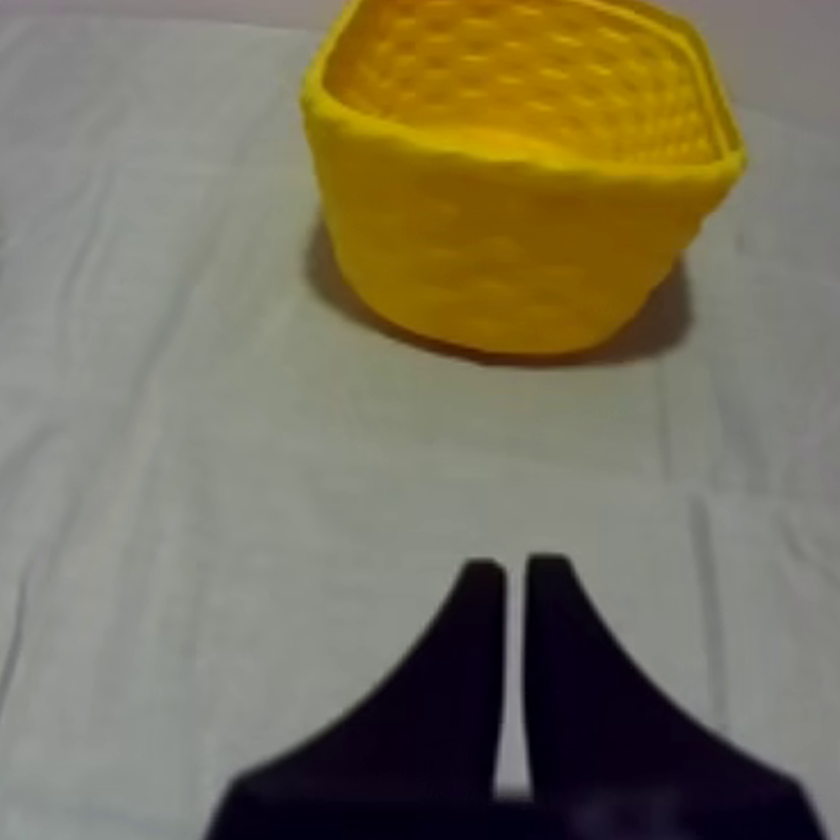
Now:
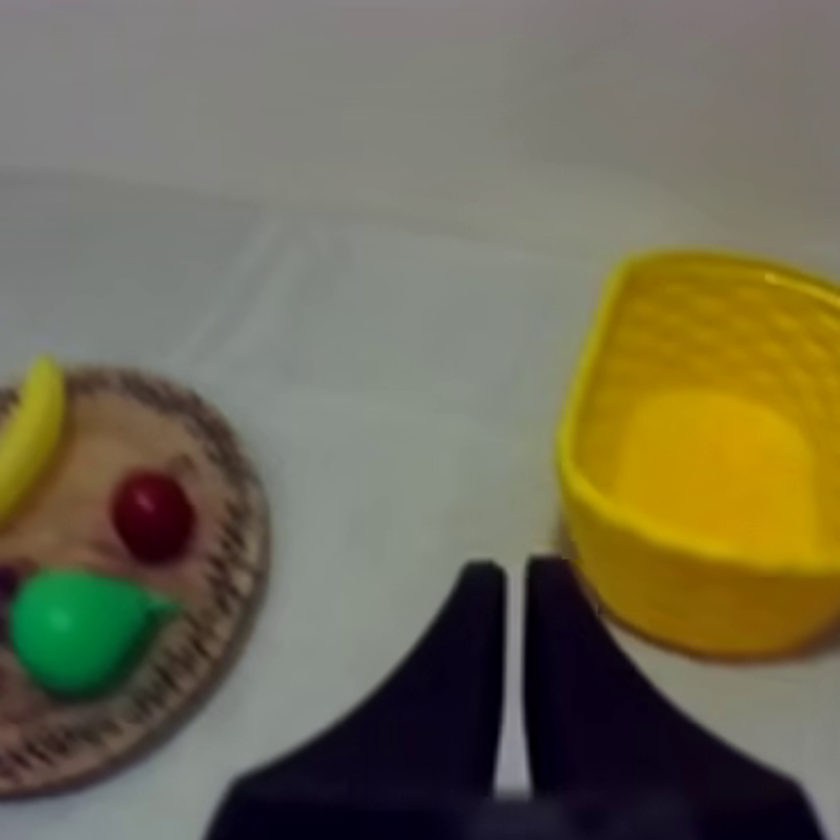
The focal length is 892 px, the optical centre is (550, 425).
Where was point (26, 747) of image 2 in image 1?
out of view
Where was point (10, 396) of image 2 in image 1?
out of view
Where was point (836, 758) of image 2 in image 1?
[670, 467]
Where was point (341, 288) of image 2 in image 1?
[80, 66]
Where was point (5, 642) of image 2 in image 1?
out of view
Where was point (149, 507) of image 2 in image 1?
out of view
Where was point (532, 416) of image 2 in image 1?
[281, 153]
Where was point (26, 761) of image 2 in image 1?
out of view
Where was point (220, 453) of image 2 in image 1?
out of view
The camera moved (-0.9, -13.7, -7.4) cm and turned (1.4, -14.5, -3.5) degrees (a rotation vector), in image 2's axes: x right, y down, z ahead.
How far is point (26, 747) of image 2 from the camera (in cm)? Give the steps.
In image 1: out of view, so can't triangulate
Estimated depth ≈ 37.2 cm
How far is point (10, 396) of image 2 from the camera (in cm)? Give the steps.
In image 1: out of view, so can't triangulate
Estimated depth ≈ 53.6 cm
